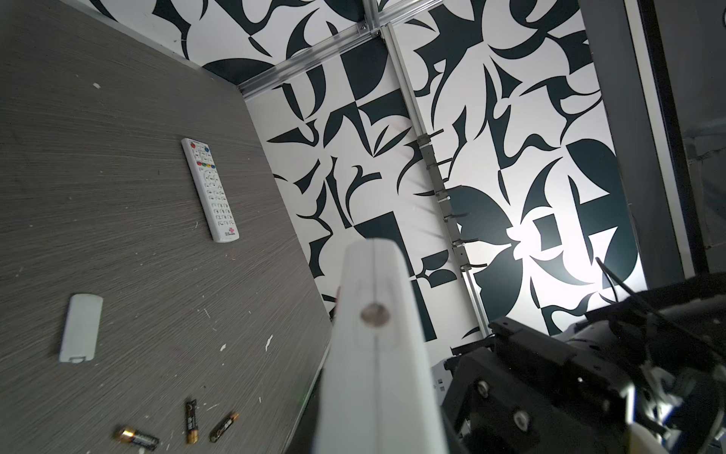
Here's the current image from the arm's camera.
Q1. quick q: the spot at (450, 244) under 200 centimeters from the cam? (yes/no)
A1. yes

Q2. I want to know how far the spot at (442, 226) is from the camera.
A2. It's about 78.4 centimeters away.

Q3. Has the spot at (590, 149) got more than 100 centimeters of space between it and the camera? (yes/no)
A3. no

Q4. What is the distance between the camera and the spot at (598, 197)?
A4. Maybe 72.8 centimeters.

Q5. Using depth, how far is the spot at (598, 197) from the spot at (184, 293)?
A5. About 100.1 centimeters.

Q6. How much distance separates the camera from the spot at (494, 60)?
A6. It's about 70.4 centimeters away.

